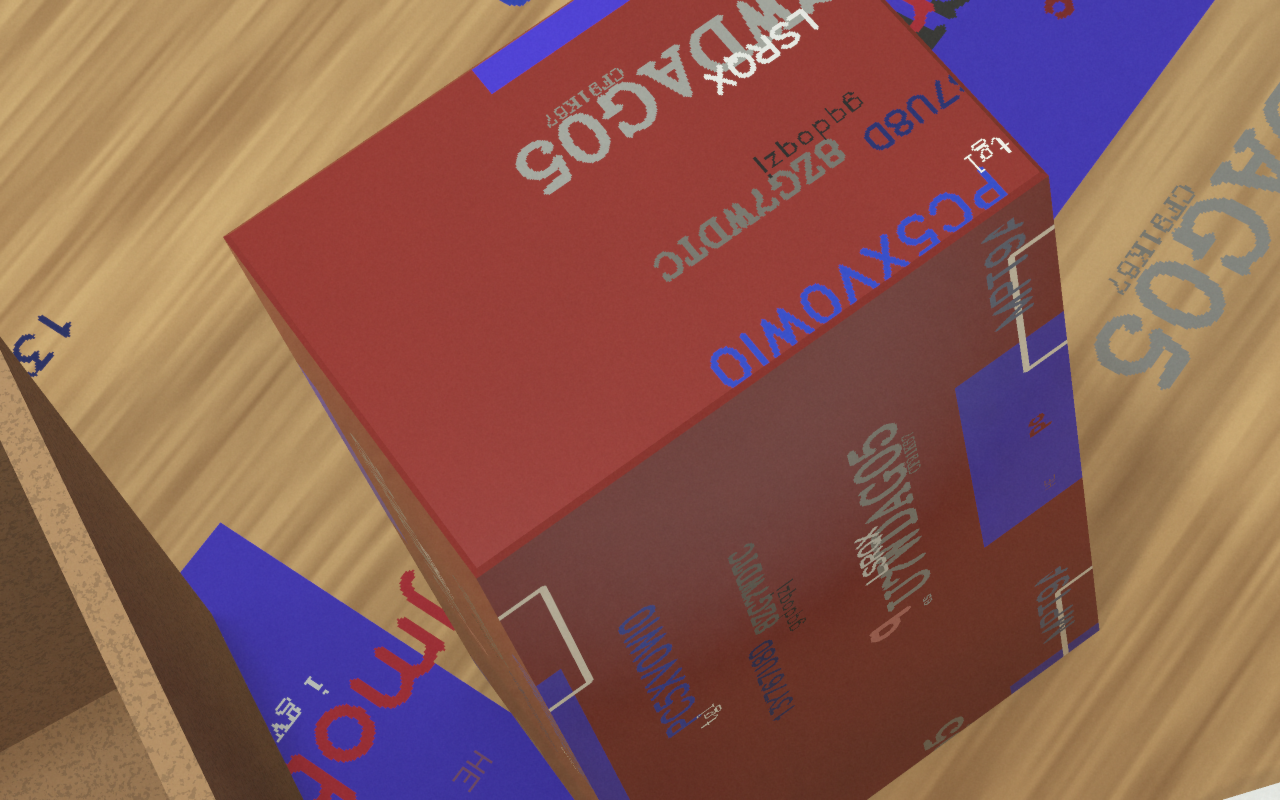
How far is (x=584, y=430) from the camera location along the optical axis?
40.9cm

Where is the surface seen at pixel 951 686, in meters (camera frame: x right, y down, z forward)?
(0.052, 0.048, 0.532)

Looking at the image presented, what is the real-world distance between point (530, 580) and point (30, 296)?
24.2 cm

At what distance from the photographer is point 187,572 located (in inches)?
23.28

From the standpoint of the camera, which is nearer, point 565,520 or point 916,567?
point 565,520

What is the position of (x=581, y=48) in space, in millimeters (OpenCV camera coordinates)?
(-8, -48, 435)

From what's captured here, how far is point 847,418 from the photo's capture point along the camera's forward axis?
432 mm

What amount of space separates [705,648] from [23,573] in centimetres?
13.5

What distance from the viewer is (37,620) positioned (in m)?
0.55

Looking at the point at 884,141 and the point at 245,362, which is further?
the point at 245,362

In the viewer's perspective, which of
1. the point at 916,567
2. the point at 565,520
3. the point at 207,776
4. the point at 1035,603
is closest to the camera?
the point at 565,520

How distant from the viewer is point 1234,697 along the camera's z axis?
1.791 feet

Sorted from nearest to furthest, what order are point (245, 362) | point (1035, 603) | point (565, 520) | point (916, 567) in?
point (565, 520) < point (916, 567) < point (1035, 603) < point (245, 362)

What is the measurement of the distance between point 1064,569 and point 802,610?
6.9 centimetres

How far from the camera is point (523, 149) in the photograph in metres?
0.43

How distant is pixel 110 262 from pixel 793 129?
0.24m

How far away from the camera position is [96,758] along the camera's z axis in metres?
0.57

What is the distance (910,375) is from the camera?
1.424ft

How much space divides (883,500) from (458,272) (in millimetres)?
77

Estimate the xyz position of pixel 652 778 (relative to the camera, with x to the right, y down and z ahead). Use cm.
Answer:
(0.2, 5.8, 48.5)

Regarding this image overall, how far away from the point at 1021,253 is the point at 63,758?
0.23 m

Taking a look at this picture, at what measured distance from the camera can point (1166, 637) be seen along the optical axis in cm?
55.3

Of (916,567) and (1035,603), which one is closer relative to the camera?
(916,567)
